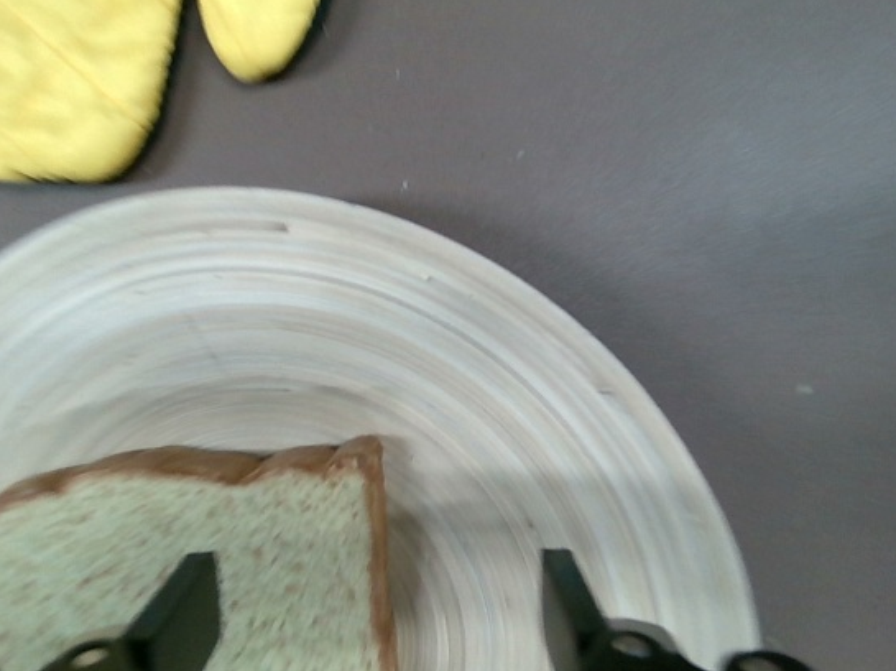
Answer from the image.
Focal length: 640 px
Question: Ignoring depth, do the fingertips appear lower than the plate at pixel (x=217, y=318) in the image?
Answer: yes

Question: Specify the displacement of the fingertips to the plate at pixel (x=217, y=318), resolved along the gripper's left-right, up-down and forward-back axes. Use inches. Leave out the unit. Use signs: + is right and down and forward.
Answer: [-2.2, -2.4, +2.1]

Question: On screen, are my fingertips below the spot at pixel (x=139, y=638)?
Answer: no

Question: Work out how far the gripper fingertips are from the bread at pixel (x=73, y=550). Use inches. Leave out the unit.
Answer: 4.2

